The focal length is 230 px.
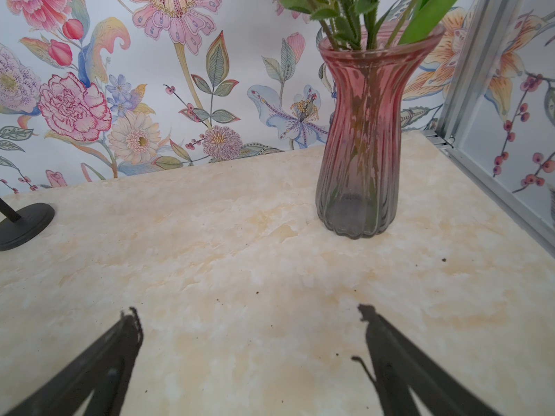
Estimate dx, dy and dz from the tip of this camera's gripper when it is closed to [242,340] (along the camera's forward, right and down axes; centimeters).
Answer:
(15.8, -2.9, 8.6)

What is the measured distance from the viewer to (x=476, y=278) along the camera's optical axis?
0.285m

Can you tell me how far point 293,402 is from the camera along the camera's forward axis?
21.8cm

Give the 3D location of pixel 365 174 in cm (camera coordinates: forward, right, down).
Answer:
(28.2, 9.9, -3.7)

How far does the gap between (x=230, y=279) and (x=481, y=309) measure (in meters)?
0.269

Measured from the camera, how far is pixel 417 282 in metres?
0.286

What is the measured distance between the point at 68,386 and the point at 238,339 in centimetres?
21.6

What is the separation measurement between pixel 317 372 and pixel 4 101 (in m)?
0.714

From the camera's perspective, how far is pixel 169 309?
0.283 m

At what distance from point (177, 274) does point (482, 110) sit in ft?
1.883

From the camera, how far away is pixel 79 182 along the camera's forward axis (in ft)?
1.792

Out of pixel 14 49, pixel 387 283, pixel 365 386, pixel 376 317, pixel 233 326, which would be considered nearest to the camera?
pixel 376 317

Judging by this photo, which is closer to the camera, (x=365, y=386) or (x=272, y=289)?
(x=365, y=386)

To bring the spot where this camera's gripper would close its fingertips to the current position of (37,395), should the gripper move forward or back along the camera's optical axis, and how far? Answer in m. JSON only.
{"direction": "back", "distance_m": 0.041}

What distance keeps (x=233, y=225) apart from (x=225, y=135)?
22.1 cm

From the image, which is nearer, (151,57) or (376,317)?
(376,317)

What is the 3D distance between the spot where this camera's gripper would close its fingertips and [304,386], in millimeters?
171

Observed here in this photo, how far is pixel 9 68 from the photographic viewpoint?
374 mm

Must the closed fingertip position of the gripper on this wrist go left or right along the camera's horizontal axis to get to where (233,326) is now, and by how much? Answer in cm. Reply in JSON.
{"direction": "left", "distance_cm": 4.1}

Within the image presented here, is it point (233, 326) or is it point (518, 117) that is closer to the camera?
point (233, 326)

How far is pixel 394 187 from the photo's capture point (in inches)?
11.64

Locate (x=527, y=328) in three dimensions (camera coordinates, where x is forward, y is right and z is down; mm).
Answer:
(250, 230, 104)

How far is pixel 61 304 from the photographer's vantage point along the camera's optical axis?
0.984 feet

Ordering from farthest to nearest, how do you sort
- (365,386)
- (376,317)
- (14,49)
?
(14,49)
(365,386)
(376,317)

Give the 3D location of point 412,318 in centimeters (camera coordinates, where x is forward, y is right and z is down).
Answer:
(26.1, 13.6, 10.5)

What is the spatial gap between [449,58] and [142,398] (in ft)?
2.142

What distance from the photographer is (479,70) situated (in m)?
0.435
